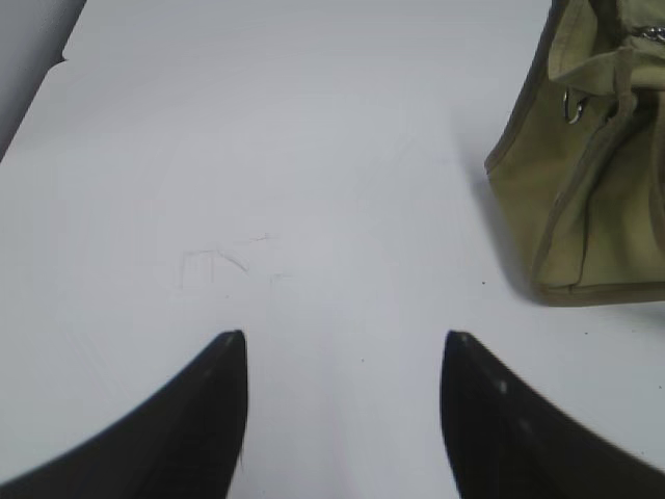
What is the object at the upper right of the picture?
A bag, partly in view
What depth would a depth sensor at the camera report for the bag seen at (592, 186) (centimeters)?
35.6 cm
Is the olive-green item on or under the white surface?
On
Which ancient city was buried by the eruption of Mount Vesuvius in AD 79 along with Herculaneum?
Pompeii was buried by the eruption along with Herculaneum.
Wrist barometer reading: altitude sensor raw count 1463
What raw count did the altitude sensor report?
The altitude sensor reported a raw count of 1463.
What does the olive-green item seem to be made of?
Canvas-like fabric
